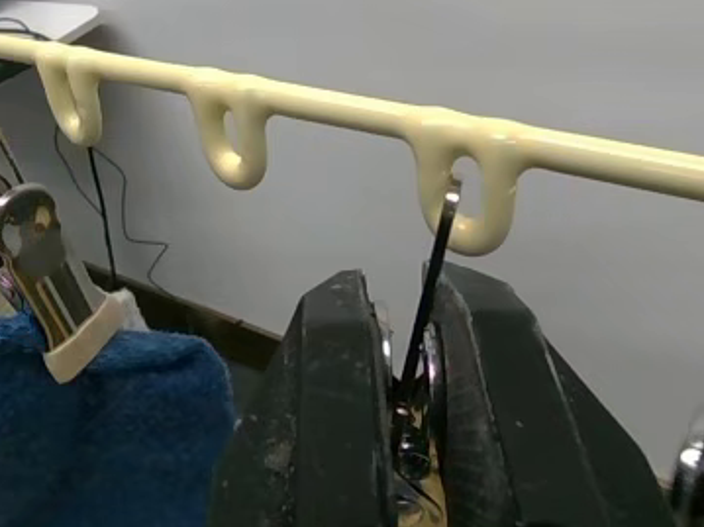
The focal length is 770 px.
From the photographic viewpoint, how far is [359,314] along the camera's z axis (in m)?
0.084

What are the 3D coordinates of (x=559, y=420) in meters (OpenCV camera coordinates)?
(0.019, 0.014, 0.071)

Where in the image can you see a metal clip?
(424, 302)

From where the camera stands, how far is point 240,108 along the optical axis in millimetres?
129

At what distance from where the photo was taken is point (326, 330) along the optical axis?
0.081 metres

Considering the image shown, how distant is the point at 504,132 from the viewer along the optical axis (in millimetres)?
112

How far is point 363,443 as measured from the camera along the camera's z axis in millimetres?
67

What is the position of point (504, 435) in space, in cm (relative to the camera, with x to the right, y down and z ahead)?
(1.3, 1.5, 6.8)

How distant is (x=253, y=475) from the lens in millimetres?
67

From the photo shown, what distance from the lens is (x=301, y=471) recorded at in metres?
0.065

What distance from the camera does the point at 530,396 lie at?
73mm
